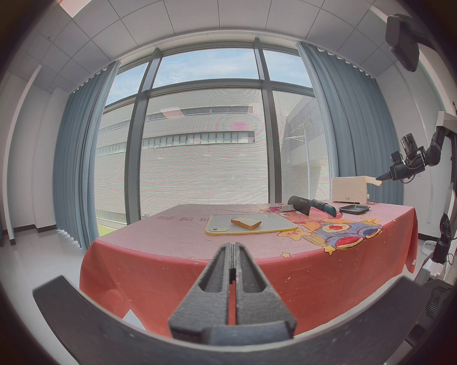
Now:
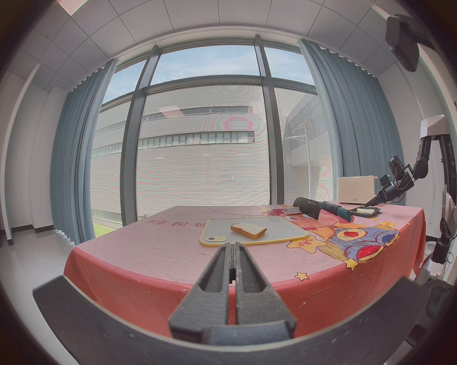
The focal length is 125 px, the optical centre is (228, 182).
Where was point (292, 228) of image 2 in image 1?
[284, 222]
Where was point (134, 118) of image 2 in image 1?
[137, 119]
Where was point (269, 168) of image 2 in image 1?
[267, 168]
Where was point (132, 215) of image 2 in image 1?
[136, 215]
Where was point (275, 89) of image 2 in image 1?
[274, 92]
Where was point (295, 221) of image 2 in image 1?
[288, 216]
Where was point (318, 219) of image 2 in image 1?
[309, 215]
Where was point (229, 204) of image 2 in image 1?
[229, 202]
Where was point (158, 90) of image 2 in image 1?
[161, 93]
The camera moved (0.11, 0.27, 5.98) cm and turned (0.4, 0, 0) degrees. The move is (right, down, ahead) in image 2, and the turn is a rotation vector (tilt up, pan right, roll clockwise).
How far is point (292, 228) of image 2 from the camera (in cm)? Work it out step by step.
Same point in image 1: (284, 222)
Lens distortion: too large to triangulate
Estimated depth: about 30.8 cm
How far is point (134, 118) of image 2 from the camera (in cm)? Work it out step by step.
Same point in image 1: (137, 119)
Lens distortion: too large to triangulate
Estimated depth: about 107.0 cm
